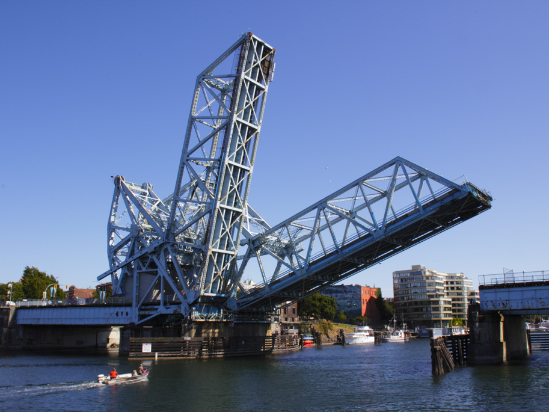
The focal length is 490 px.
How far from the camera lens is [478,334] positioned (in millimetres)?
35866

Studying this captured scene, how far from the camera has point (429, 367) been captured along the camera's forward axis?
37.8 meters

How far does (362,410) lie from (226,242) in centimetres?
2562

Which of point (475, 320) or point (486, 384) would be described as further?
point (475, 320)

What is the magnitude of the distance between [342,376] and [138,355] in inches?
754

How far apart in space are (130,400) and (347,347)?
5464 cm

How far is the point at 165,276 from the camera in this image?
4661cm

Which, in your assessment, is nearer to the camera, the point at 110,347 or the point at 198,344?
the point at 198,344

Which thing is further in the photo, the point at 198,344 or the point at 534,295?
the point at 198,344

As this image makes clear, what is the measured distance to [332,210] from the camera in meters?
39.9

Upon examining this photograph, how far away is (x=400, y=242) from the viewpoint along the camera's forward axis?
38180mm

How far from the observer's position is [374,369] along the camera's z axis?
1490 inches

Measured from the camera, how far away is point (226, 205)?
1729 inches

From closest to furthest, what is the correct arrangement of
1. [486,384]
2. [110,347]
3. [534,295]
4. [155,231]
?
[486,384]
[534,295]
[155,231]
[110,347]

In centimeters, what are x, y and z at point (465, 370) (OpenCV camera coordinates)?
(1328, 1144, 3366)

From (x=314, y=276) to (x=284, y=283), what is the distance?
2.82 m

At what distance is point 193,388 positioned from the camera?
27020 mm

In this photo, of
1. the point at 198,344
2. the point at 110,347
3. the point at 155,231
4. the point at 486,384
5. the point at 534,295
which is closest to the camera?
the point at 486,384

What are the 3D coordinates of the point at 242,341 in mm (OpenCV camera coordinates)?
(-3099, 12933, 46837)

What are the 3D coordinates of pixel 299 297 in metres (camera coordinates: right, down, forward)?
(2.28, 8.45, 45.18)

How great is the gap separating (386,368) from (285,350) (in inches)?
834

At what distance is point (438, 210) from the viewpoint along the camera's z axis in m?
34.1

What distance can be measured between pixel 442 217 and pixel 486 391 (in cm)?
1368
